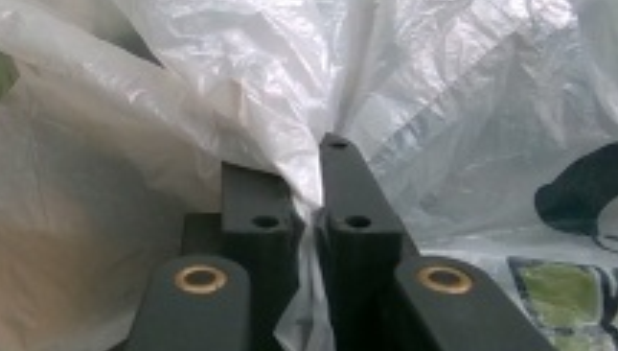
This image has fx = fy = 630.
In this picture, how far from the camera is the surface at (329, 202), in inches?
Depth: 3.5 in.
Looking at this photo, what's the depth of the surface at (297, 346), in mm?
Estimated at 85 mm.
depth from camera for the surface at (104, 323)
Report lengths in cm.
Estimated at 12.7 cm.
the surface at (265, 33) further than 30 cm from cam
no
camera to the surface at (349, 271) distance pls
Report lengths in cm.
That's 8.3 cm.
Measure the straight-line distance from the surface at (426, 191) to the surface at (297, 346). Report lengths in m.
Roughly 0.090 m.
